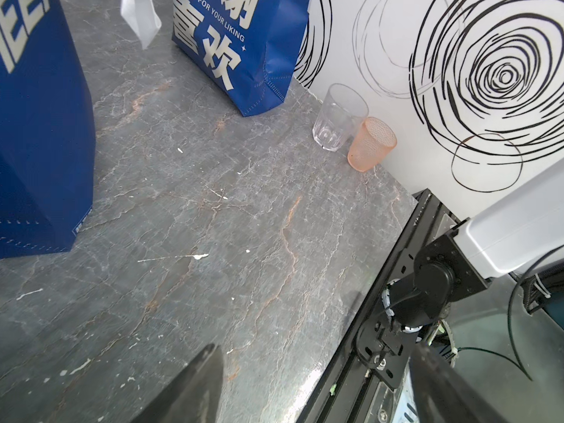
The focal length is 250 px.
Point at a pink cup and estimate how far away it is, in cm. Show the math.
Position in the image: (372, 144)
Edge pixels: (354, 138), (387, 154)
Size in pixels = sqrt((387 - 354)**2 + (154 - 138)**2) = 37 px
True size ~ 6.7 cm
Depth = focal length * true size / size in pixels = 250 * 6.7 / 37 = 45.3 cm
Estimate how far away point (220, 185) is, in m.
0.35
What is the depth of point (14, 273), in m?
0.22
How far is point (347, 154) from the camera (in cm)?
52.6
